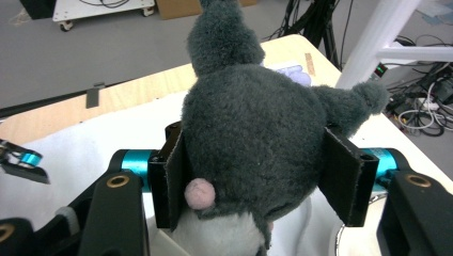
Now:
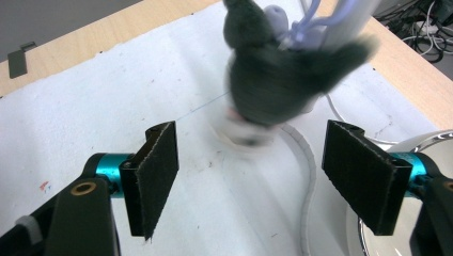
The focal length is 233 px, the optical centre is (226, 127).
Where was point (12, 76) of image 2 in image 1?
[87, 107]
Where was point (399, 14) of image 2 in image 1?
[402, 89]
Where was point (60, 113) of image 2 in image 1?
[122, 140]
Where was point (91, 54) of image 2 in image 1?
[148, 99]
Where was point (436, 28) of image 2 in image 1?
[437, 105]
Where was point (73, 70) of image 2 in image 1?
[135, 109]
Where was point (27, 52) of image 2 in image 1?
[100, 90]
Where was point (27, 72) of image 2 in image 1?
[98, 105]
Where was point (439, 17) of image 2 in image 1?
[440, 96]
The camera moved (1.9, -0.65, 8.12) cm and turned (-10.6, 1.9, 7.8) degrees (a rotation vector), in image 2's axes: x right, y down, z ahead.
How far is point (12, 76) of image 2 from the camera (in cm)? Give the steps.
In image 1: (87, 107)
Lens distortion: small
Corrected for the turn = (87, 107) rotated by (10.6, -1.9, -7.8) degrees = (68, 82)
Shift in x = 68 - 12 = 56 px
Pixels from centre = 68 - 226 = -158 px
Depth = (focal length * move right - pixels from centre * move ahead) / shift = (233 * 1.9 - (-158) * 8.12) / 56 = (442.7 - (-1282.96)) / 56 = 1725.66 / 56 = 30.8 cm
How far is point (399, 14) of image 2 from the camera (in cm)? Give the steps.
In image 1: (402, 89)
Lens distortion: small
Corrected for the turn = (402, 89) rotated by (10.6, -1.9, -7.8) degrees = (390, 20)
Shift in x = 390 - 399 = -9 px, too small to triangulate
Depth by eye: about 110.2 cm
